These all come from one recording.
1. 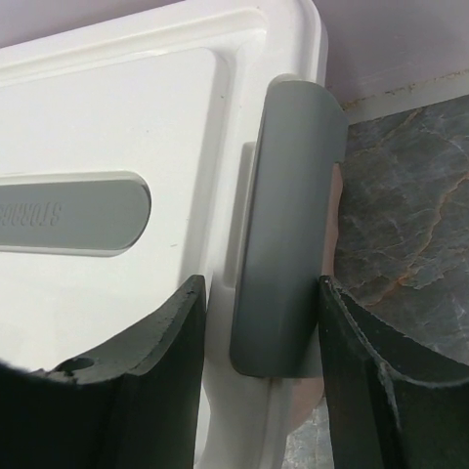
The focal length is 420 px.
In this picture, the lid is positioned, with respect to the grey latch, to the left.
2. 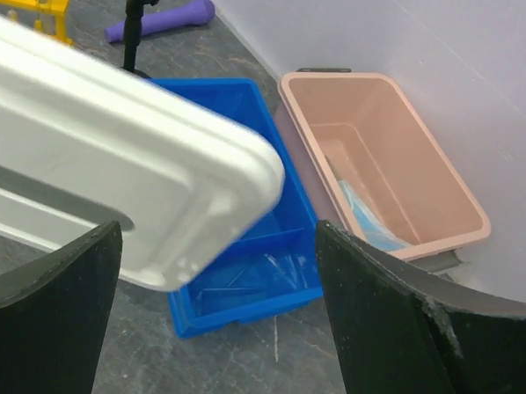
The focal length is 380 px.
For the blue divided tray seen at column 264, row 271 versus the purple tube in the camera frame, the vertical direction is down.
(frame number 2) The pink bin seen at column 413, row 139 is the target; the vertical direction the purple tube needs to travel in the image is down.
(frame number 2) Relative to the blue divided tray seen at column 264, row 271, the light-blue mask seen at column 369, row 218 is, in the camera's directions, 6.5 in to the right, 2.7 in up and 2.1 in forward.
